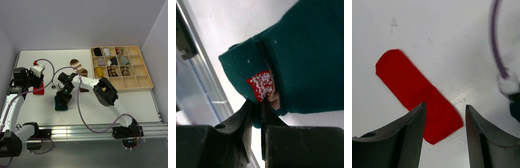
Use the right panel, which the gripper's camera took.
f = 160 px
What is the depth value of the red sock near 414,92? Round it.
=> 34 cm.
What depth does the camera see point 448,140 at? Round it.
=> Around 31 cm.
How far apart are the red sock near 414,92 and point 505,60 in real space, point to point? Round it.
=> approx 20 cm
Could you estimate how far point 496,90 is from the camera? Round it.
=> Approximately 30 cm.
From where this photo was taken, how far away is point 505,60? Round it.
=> Point 505,60 sits about 30 cm away.
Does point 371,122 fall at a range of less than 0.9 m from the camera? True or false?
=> True.
